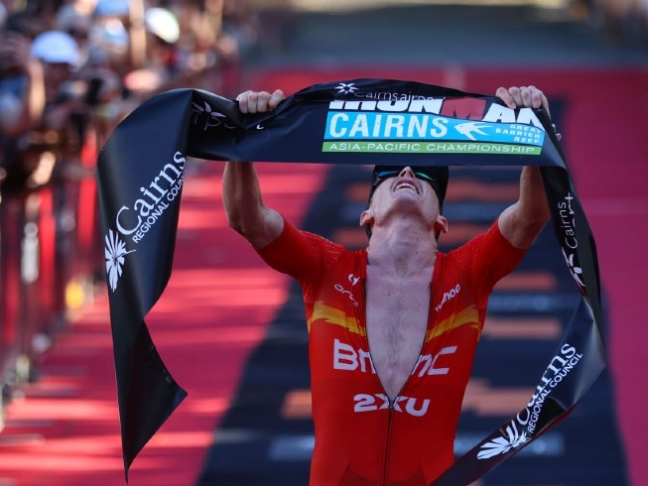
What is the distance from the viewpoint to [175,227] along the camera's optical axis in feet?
42.0

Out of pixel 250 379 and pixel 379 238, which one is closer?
pixel 379 238

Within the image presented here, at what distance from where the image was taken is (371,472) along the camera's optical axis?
1211cm

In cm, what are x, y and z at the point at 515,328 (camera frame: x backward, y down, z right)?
(-3039, 67, 150)

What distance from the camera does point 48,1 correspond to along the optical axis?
91.1 feet

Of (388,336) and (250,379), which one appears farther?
(250,379)

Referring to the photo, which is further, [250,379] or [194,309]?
[194,309]

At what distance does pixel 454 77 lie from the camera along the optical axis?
191 feet

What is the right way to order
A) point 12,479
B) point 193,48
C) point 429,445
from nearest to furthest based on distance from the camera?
1. point 429,445
2. point 12,479
3. point 193,48

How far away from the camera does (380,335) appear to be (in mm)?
12436

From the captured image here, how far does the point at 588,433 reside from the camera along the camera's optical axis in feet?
79.4

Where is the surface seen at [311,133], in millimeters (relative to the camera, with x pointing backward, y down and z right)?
(-12641, -358, -42)

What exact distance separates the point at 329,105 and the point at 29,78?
1210cm

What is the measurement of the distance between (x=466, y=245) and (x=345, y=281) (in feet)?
1.45

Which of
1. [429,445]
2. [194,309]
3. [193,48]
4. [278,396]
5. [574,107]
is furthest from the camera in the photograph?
[574,107]

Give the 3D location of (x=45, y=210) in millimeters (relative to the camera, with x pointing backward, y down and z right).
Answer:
(-27761, -230, -1993)

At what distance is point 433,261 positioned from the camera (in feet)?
41.4

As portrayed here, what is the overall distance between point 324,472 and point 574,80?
155 ft

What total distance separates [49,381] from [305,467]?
5.03m

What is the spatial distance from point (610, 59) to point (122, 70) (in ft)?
102

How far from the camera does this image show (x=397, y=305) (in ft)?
41.0

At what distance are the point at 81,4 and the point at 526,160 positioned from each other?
1908 centimetres

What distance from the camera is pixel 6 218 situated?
24.9 meters
